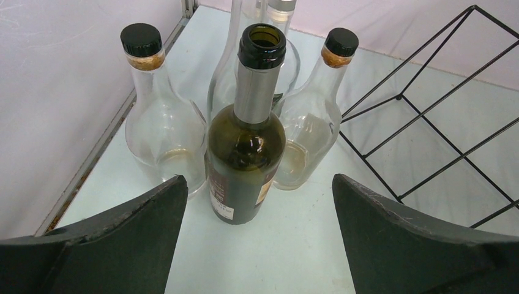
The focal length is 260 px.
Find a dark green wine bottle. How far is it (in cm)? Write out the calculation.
Location: (245, 148)
Opposite edges: (218, 113), (285, 136)
Size in the image = sqrt((285 - 218)**2 + (136 - 113)**2) = 71 px
Actual size ~ 6.3 cm
Depth = focal length * actual size / size in the image = 260 * 6.3 / 71 = 23.1 cm
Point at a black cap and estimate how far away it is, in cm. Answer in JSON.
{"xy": [141, 40], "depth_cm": 19.2}
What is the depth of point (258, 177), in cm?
24.8
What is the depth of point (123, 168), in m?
0.405
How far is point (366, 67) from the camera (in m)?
0.616
